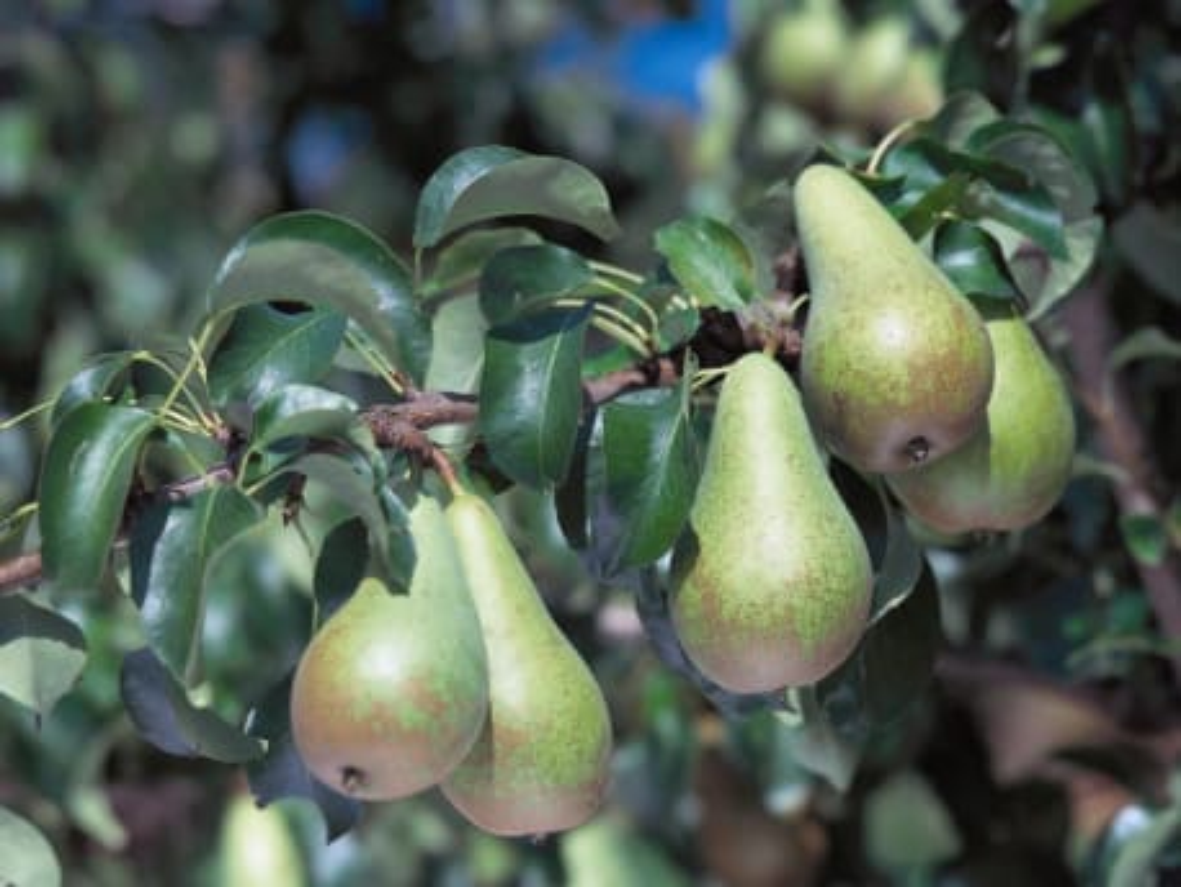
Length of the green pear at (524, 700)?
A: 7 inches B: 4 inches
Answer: B
